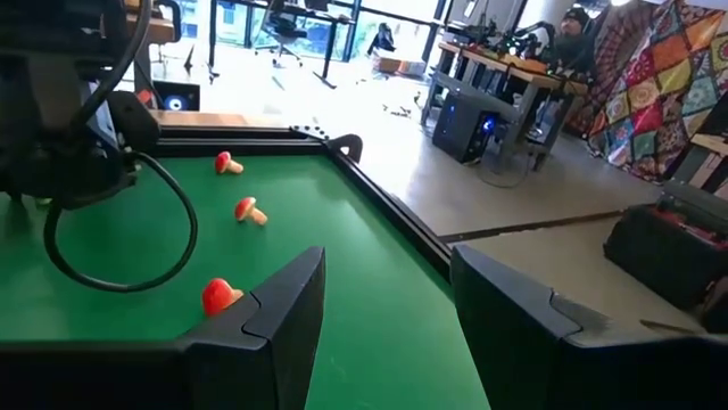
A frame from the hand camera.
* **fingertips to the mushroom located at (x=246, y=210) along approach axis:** 280 millimetres
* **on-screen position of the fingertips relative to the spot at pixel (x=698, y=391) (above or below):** Above
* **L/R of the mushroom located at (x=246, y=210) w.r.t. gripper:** Left
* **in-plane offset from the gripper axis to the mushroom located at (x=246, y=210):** Left 138 millimetres and down 93 millimetres
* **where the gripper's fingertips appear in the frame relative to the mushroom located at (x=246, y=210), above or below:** Below
